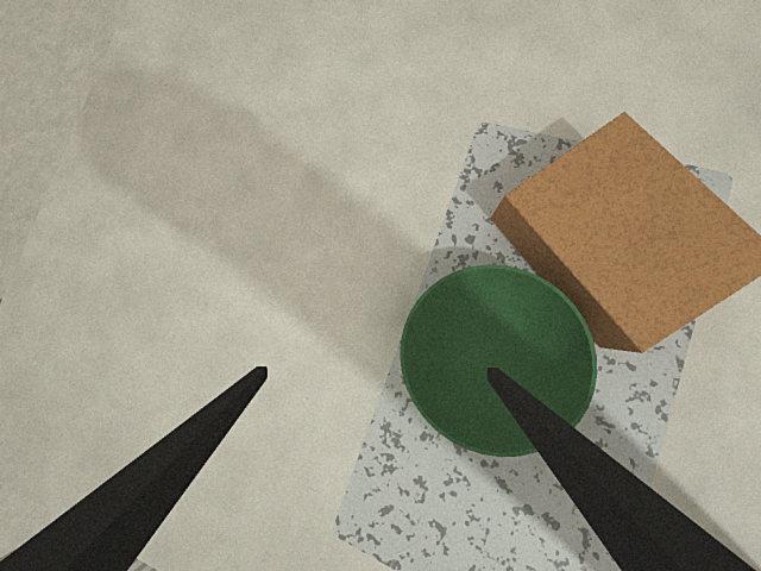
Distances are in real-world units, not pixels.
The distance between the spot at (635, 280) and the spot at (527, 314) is 7.3 centimeters.
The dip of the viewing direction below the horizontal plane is 78°.
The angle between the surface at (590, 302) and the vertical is 1°.
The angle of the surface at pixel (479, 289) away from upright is 42°.
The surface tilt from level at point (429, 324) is 45°.
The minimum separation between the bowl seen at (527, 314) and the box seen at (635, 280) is 1.1 centimeters.
